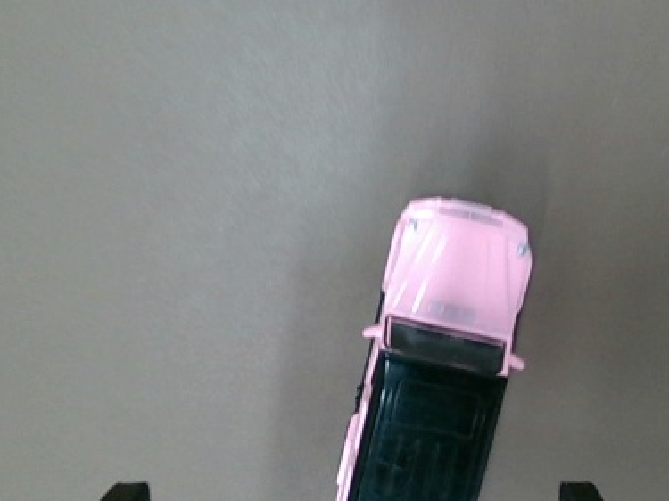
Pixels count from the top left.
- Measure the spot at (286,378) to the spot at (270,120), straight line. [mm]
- 101 mm
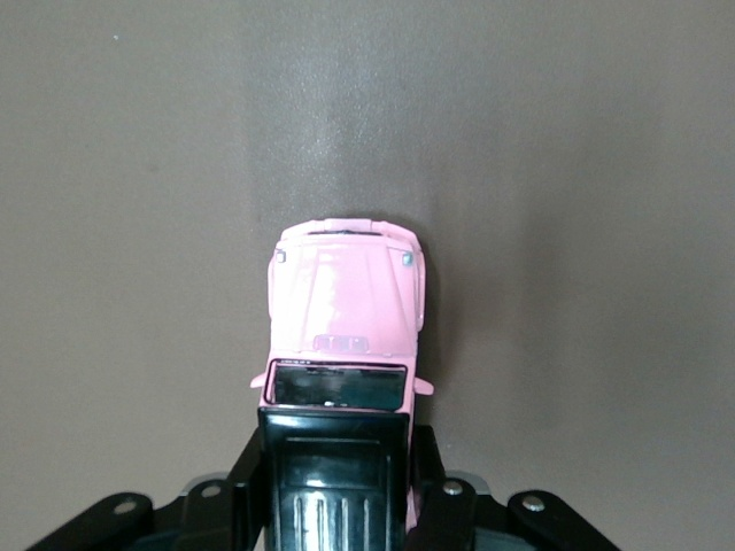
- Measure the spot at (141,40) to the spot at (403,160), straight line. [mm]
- 102 mm
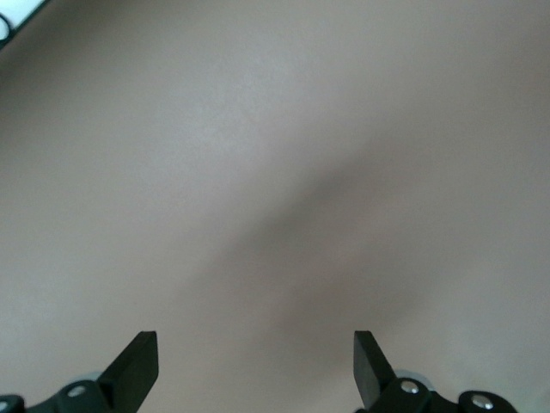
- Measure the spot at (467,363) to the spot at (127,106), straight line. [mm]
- 681 mm
